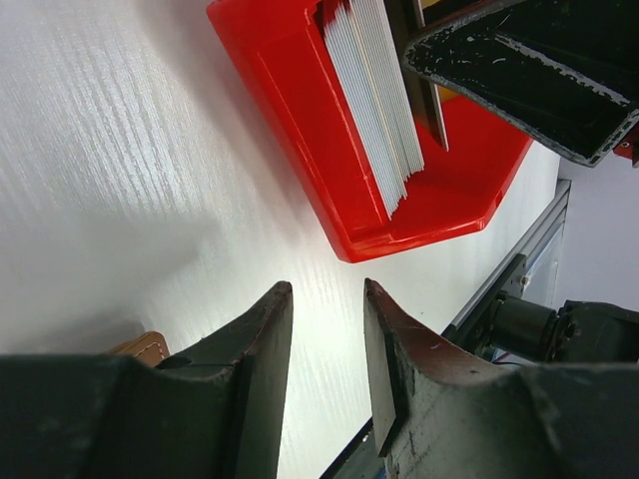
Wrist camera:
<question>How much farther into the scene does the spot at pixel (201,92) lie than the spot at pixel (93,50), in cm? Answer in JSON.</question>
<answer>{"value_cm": 2.8}</answer>
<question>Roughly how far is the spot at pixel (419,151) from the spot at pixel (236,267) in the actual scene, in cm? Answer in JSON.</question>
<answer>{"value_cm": 10.1}</answer>
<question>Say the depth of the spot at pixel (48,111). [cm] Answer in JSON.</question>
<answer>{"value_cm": 11.1}</answer>
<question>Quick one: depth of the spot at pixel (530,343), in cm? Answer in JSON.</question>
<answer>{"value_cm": 40.7}</answer>
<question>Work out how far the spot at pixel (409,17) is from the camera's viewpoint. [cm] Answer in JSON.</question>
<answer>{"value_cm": 15.3}</answer>
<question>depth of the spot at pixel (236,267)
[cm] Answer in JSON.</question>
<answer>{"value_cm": 17.5}</answer>
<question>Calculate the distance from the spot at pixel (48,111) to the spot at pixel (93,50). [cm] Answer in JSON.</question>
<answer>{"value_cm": 2.3}</answer>
